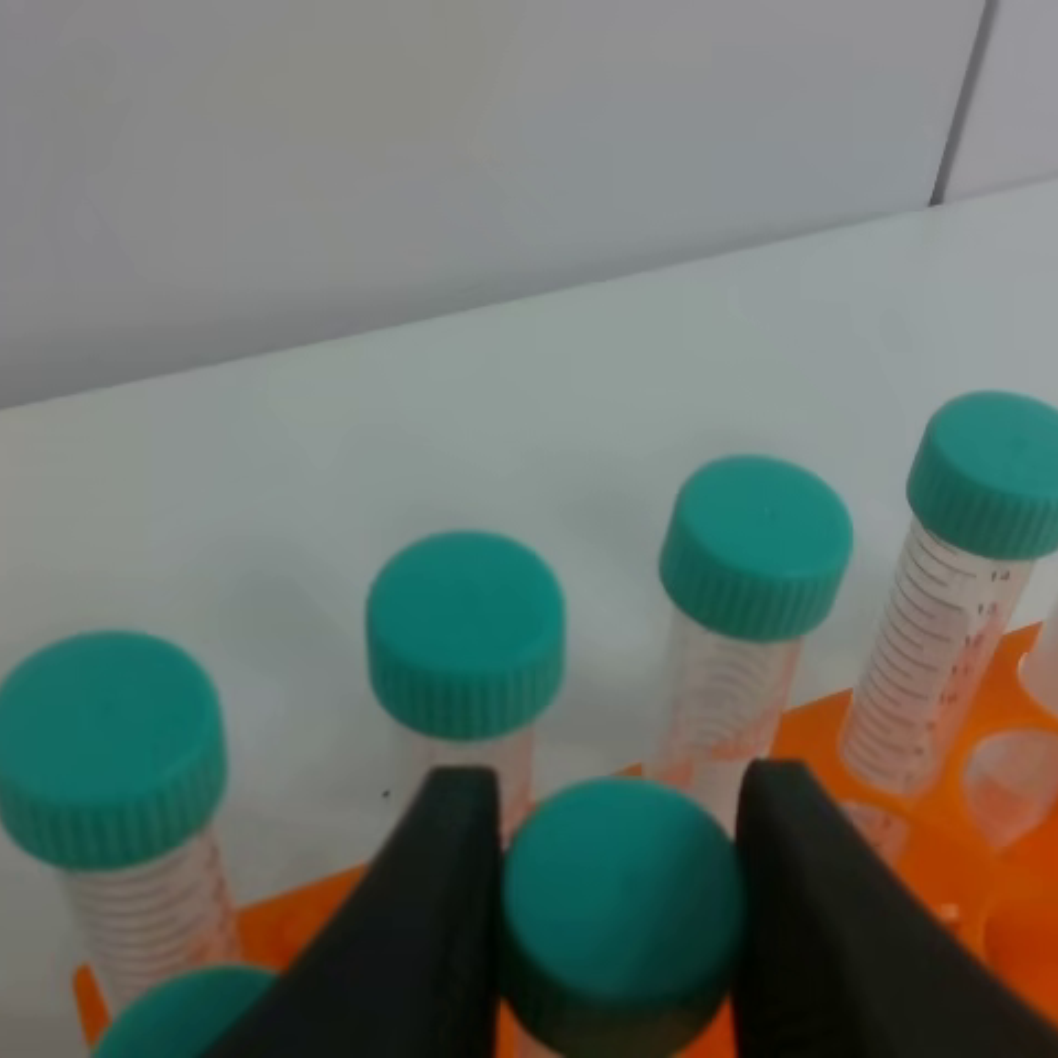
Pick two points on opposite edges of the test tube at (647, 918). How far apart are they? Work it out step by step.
True span ~ 1.8 cm
Endpoints: (503, 918), (741, 918)
Apparent span = 741 - 503 = 238 px
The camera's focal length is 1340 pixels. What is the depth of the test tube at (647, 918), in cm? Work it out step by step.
Depth = focal length * true span / apparent span = 1340 * 1.8 / 238 = 10.1 cm
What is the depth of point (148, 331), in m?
0.38
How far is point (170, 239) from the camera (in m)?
0.36
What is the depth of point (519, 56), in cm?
36.9
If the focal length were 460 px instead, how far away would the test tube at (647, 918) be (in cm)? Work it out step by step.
Depth = focal length * true span / apparent span = 460 * 1.8 / 238 = 3.5 cm
